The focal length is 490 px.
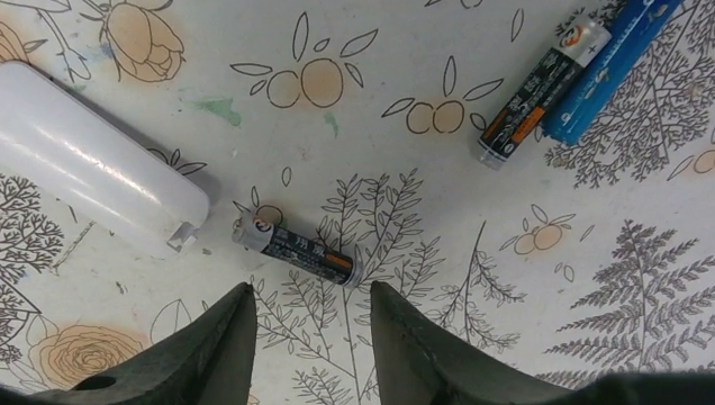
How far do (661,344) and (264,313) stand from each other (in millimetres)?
171

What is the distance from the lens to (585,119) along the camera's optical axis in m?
0.135

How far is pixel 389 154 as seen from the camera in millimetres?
141

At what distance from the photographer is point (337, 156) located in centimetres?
13.9

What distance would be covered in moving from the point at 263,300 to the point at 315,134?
2.47 inches

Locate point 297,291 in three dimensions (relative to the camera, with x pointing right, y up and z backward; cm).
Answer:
(-2.1, -3.0, -16.3)

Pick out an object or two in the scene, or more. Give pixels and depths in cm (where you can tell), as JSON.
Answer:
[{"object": "white curved battery cover", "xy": [86, 170], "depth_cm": 11.9}, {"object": "orange band", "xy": [338, 261]}]

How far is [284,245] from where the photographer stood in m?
0.142

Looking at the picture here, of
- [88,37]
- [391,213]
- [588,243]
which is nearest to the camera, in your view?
[88,37]

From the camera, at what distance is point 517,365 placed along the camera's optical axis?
0.678 ft

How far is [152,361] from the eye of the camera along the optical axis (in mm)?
81

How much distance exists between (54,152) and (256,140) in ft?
0.167

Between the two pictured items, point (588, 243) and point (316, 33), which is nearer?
point (316, 33)

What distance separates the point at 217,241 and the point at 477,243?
0.085 meters

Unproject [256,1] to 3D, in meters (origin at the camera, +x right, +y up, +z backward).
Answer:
(-0.024, 0.046, -0.113)

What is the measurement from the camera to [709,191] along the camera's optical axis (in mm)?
172

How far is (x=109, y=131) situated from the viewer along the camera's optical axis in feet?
0.384

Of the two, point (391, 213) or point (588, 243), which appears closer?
point (391, 213)
